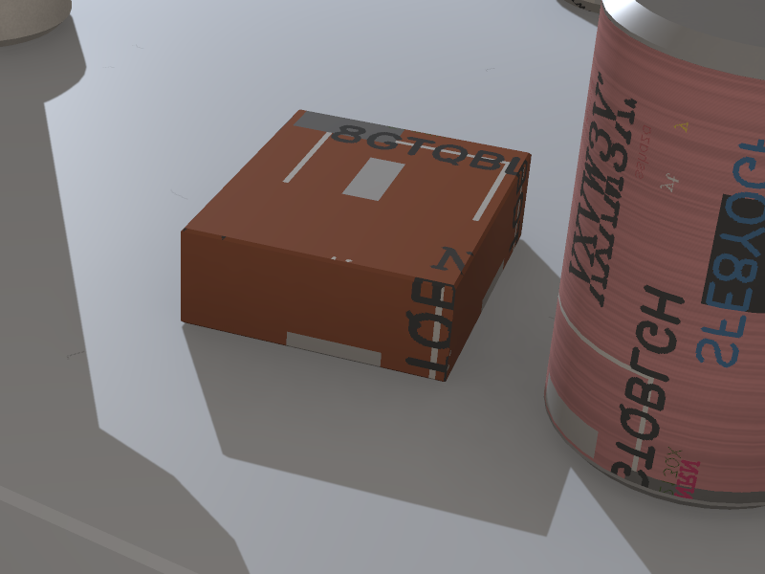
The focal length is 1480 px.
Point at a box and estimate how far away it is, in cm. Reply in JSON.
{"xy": [357, 243], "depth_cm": 37.6}
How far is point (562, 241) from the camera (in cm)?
44.7
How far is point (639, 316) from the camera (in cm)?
31.7
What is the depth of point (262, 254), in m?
0.373
